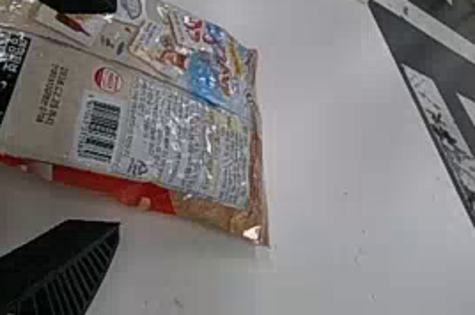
[INFO] the barcode size along longest axis: 1.1 inches.
[INFO] the barcode depth value: 7.6 inches.
